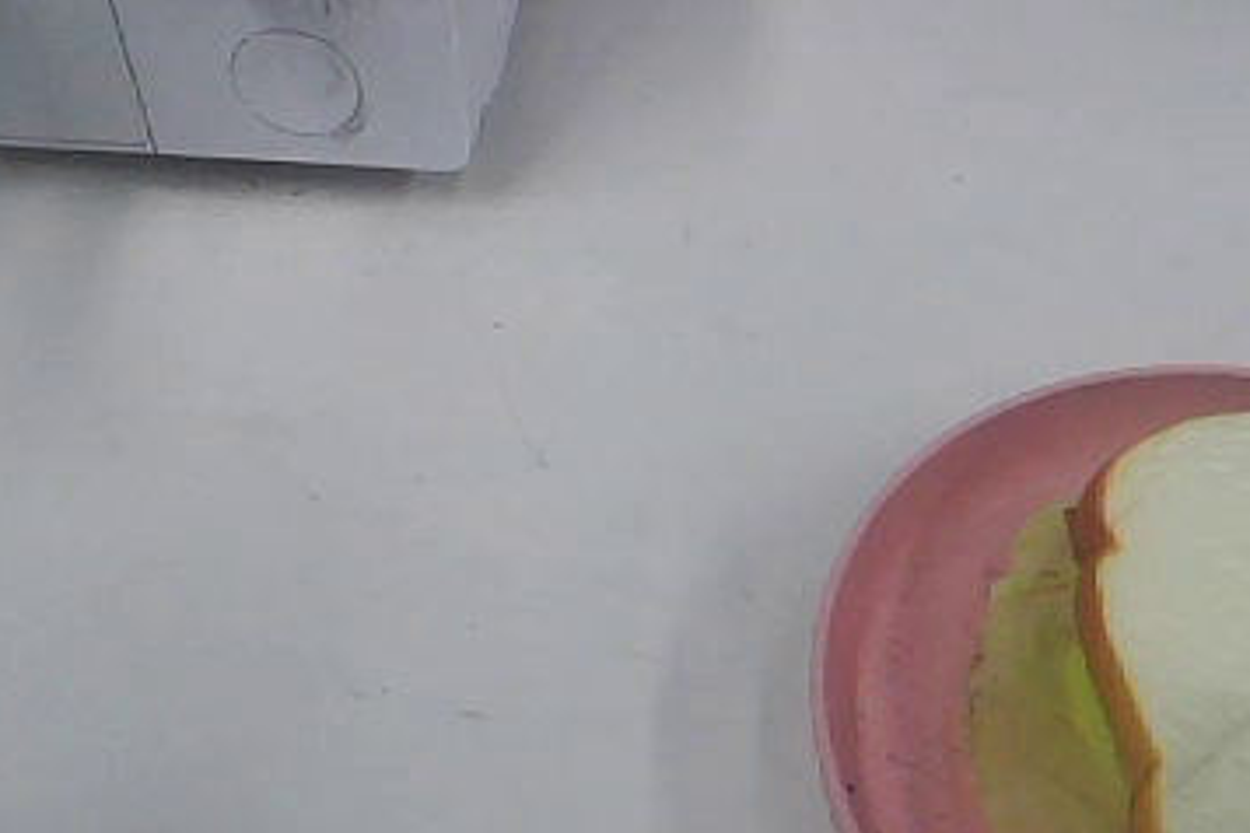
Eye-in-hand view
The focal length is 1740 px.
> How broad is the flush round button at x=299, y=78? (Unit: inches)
about 1.4 in
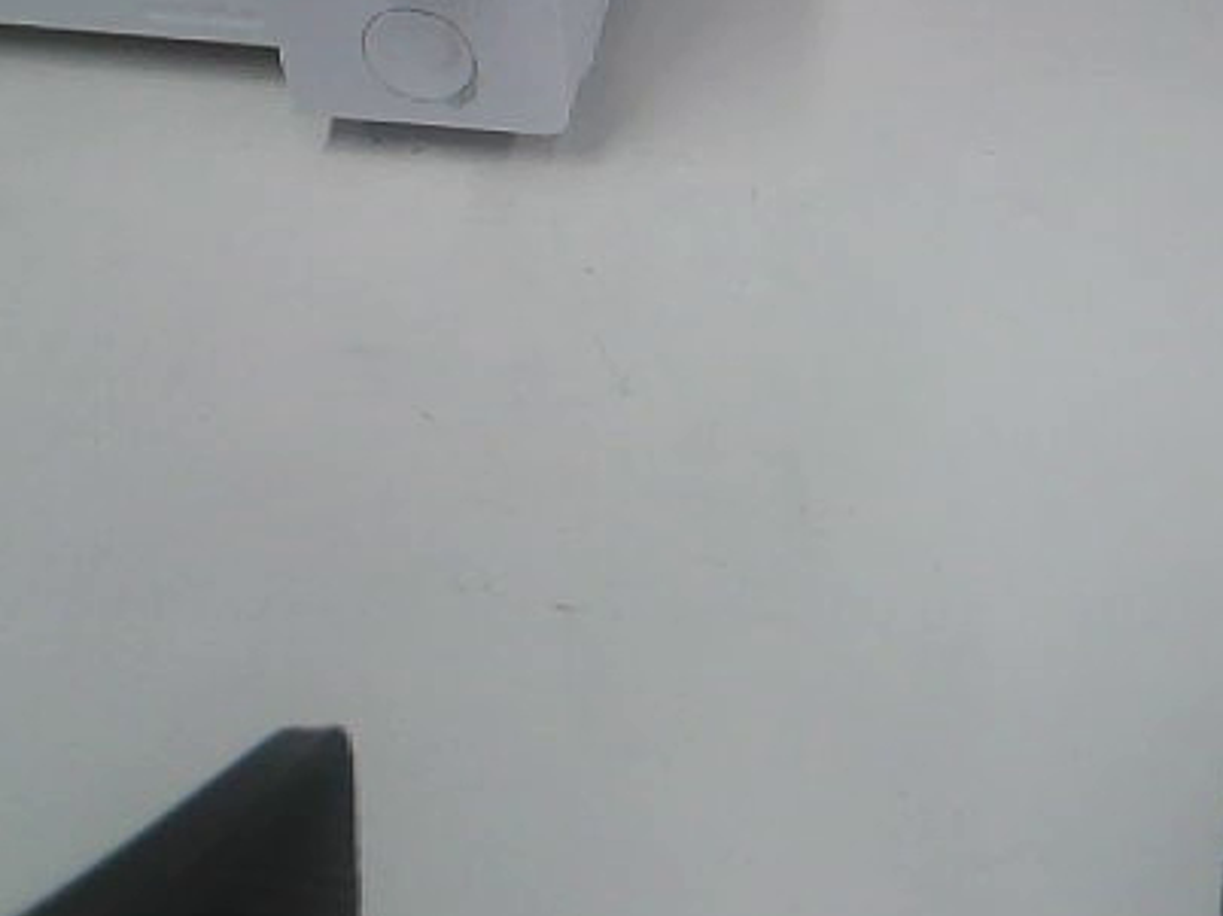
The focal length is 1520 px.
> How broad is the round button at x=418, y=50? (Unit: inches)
about 1.4 in
